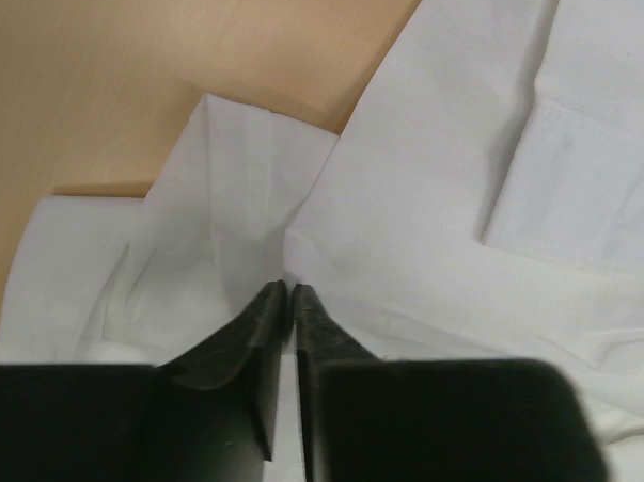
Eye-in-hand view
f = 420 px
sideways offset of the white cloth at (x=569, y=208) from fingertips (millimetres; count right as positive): 117
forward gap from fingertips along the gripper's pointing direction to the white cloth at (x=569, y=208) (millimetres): 40
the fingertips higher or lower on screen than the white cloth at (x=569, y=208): lower
